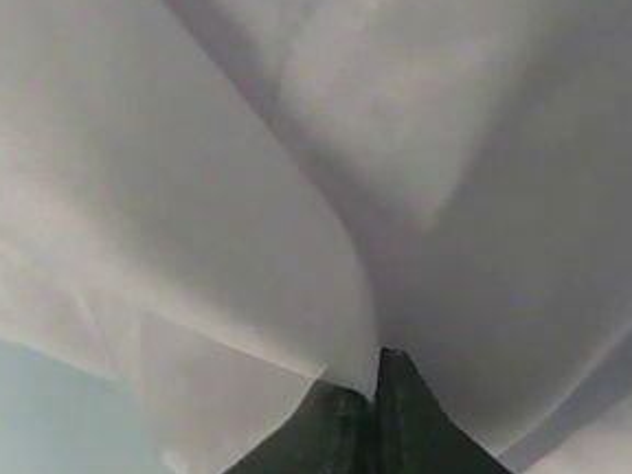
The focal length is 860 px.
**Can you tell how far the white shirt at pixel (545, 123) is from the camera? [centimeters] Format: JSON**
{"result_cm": 11.8}

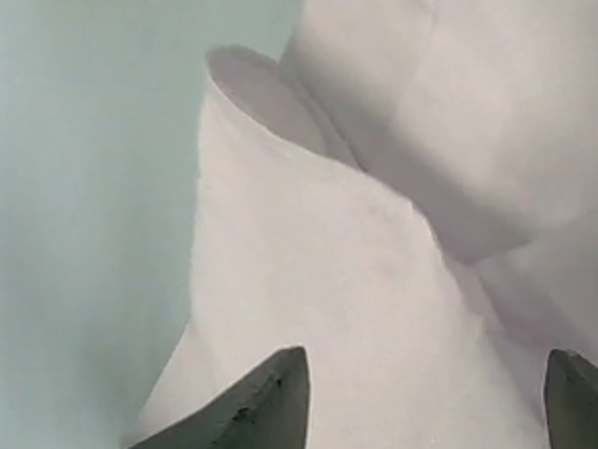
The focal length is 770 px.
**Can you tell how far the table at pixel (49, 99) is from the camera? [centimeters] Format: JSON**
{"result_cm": 47.9}

